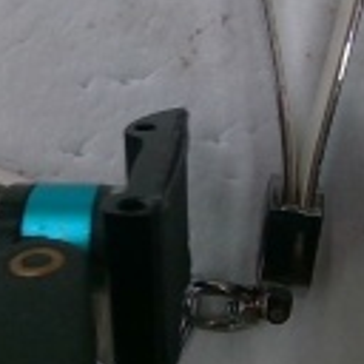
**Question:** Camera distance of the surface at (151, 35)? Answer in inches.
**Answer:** 4.4

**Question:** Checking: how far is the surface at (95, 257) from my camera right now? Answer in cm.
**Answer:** 7.4

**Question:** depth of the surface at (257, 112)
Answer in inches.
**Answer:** 4.4

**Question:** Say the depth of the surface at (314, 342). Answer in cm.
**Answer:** 11.9

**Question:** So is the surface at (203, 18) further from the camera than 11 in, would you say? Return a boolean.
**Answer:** False

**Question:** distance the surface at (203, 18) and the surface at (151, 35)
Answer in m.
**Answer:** 0.010

